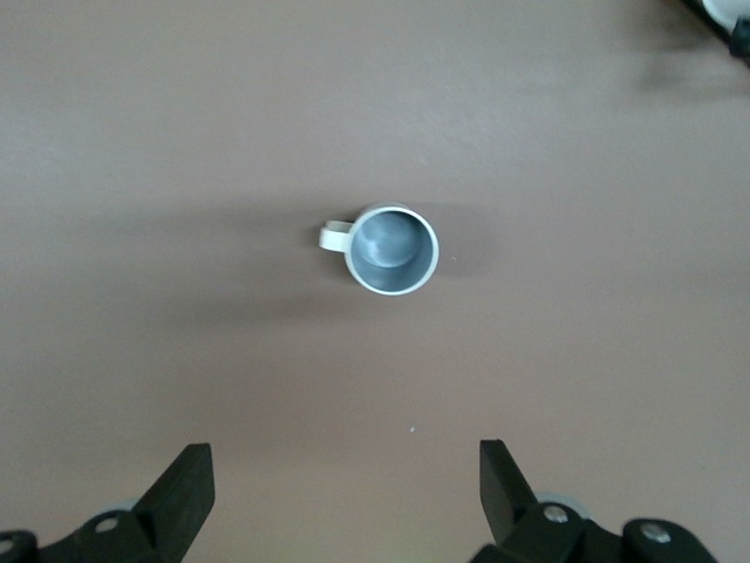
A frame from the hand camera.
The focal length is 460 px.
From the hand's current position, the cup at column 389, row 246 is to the right.
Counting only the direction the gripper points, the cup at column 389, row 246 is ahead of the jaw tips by 34.6cm.
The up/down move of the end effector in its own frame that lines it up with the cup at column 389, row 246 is 6.0cm up.
